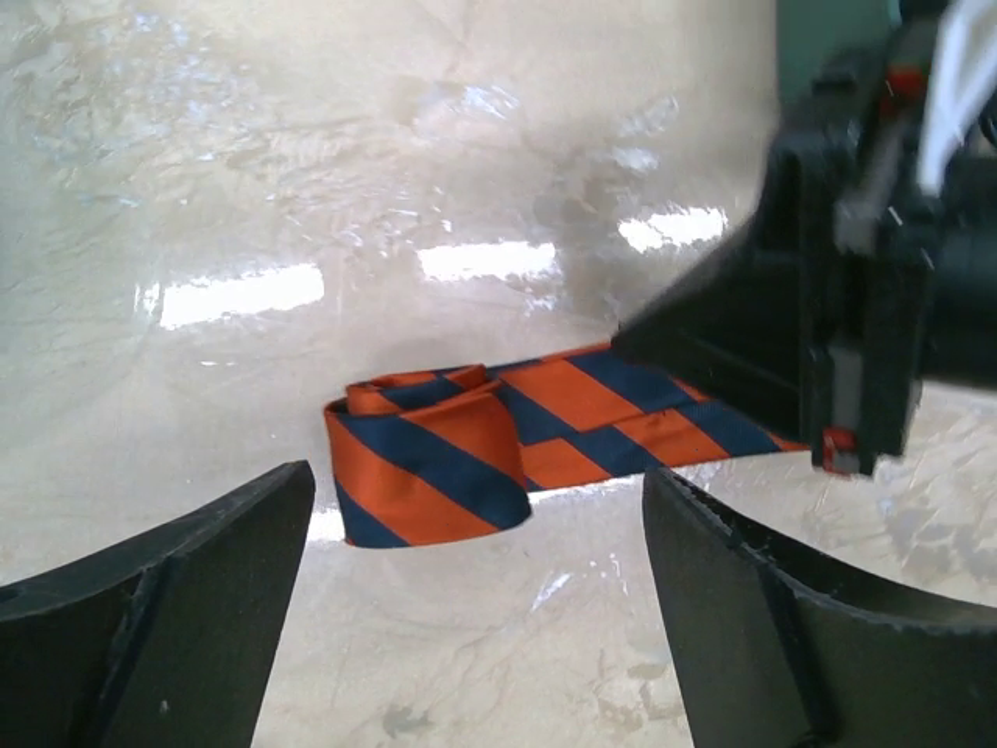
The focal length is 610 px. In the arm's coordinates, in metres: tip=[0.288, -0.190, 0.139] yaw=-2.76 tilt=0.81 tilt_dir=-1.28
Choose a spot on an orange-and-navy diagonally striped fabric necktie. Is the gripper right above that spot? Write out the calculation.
Orange-and-navy diagonally striped fabric necktie: at (441, 452)
Going straight down, the gripper lands at: (464, 438)
Gap right in the image ≈ -0.008 m
Gap up in the image ≈ -0.006 m
Image right, in the arm's axes = (cos(yaw), sin(yaw)) = (cos(-2.76), sin(-2.76)) = (-0.928, -0.372)
Image up, in the arm's axes = (-sin(yaw), cos(yaw)) = (0.372, -0.928)
Move = gap right × image right + gap up × image up = -0.008 × (-0.928, -0.372) + (-0.006) × (0.372, -0.928) = (0.005, 0.009) m
New position = tip + move = (0.288, -0.190) + (0.005, 0.009) = (0.293, -0.181) m
Distance to move = √(0.005² + 0.009²) = 0.010 m
Lined up (within 0.02 m)? 0.010 < 0.02, so yes
